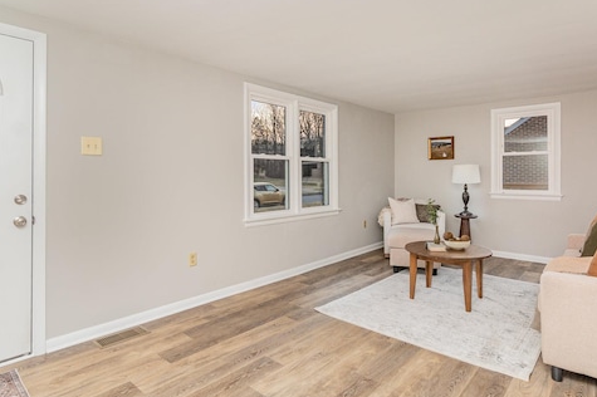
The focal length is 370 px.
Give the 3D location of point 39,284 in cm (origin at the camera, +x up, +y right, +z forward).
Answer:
(-58, -174, 260)

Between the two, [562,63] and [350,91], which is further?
[350,91]

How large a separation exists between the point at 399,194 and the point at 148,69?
4332mm

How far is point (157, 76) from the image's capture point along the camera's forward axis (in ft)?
10.3

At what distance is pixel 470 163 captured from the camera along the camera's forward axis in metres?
5.21

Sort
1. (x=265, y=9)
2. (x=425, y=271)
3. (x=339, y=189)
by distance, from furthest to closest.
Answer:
1. (x=339, y=189)
2. (x=425, y=271)
3. (x=265, y=9)

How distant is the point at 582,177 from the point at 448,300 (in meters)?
2.70

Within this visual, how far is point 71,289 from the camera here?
2724 millimetres

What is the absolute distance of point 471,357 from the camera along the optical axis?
92.7 inches

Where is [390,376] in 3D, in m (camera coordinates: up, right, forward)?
(-1.06, 0.56, 2.19)

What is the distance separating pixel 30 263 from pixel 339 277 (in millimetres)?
2869

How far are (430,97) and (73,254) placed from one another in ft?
14.2

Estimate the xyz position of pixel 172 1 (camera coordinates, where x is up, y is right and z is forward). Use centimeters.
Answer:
(120, -76, 227)

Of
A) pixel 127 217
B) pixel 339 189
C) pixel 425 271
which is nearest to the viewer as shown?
pixel 127 217

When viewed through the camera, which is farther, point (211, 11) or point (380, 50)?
point (380, 50)

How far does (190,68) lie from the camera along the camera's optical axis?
3.36 meters

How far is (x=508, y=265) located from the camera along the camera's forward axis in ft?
15.0

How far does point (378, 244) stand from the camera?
5.86 metres

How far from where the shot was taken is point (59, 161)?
2.65m

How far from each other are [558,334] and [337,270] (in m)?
2.71

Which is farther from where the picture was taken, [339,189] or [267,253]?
[339,189]

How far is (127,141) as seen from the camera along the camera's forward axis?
117 inches

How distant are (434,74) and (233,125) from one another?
84.7 inches
